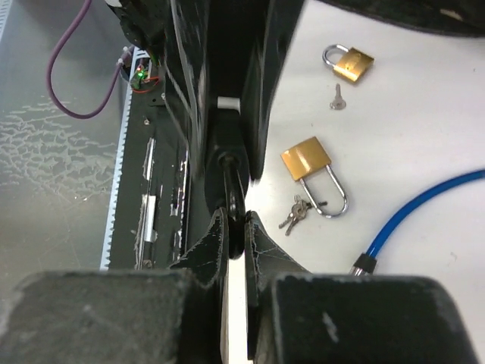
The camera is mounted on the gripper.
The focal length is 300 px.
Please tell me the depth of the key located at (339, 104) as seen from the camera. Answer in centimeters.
43.9

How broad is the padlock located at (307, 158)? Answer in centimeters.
4.7

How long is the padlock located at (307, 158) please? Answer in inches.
4.4

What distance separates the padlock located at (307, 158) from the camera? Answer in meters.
0.409

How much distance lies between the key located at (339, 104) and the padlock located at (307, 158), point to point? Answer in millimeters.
104

